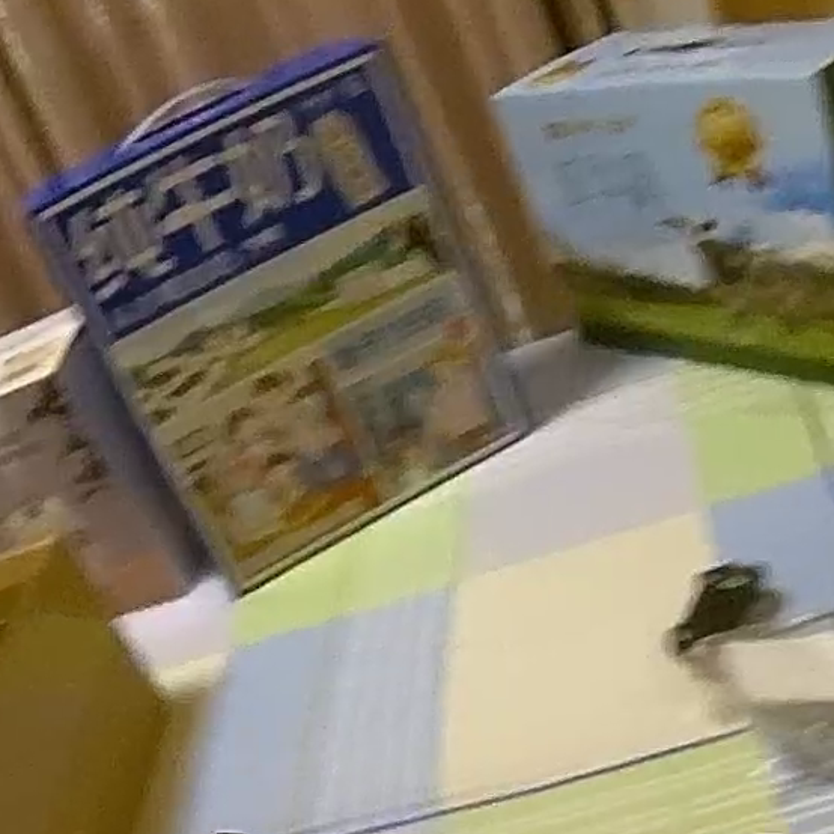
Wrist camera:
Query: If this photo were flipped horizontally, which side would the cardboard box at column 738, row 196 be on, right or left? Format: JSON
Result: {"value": "left"}
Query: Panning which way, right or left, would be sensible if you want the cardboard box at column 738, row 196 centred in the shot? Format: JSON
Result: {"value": "right"}
